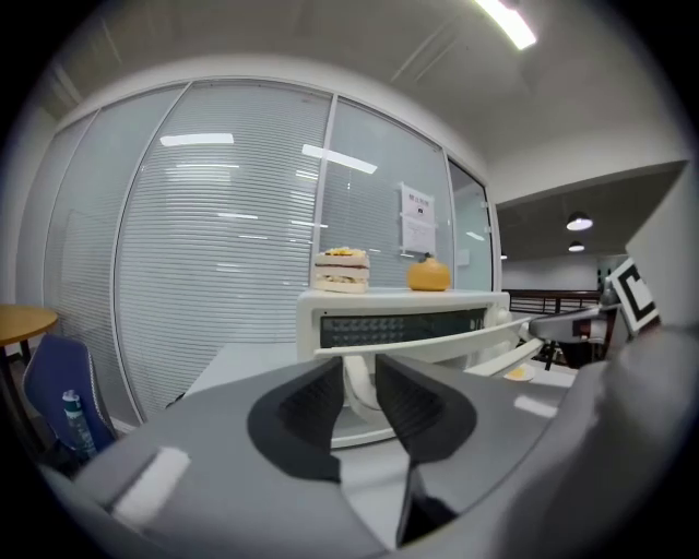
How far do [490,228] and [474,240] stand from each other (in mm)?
489

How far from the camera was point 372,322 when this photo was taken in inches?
8.48

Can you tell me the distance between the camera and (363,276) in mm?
245

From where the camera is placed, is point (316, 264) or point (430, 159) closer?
point (316, 264)

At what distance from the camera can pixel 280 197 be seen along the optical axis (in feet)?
2.307

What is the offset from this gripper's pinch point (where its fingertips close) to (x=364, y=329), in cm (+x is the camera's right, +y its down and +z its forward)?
(0.9, 1.7, 10.3)

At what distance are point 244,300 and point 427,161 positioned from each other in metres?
1.607

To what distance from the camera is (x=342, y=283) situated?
0.809ft

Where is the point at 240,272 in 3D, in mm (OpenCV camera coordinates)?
(-484, -20, 637)

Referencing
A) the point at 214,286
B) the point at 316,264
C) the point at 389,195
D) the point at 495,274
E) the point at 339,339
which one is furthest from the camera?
the point at 495,274

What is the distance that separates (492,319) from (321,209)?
0.789 metres

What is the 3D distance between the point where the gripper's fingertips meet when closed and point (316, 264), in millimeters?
186

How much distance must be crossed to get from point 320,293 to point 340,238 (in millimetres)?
655

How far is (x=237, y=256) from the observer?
2.074ft

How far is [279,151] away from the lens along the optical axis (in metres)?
0.692

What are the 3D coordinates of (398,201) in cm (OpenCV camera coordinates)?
(29.9, -48.6, 97.6)

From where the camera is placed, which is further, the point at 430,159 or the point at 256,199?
the point at 430,159

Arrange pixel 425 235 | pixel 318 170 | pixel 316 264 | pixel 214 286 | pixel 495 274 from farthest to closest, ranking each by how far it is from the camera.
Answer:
pixel 495 274 → pixel 425 235 → pixel 318 170 → pixel 214 286 → pixel 316 264

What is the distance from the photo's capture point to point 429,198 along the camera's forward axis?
1088mm

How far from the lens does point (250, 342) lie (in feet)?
2.091

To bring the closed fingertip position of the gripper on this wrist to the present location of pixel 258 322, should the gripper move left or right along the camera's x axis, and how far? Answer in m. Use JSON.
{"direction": "left", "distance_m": 0.425}

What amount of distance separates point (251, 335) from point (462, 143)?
2662 mm

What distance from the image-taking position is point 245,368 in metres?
0.421

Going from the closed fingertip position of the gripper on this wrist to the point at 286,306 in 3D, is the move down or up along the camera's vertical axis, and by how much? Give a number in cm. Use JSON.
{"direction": "down", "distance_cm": 8.2}

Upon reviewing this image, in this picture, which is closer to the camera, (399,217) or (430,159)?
(399,217)

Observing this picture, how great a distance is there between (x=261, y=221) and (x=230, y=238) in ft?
0.519

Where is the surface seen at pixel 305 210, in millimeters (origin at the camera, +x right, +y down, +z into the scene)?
(-226, -327, 752)
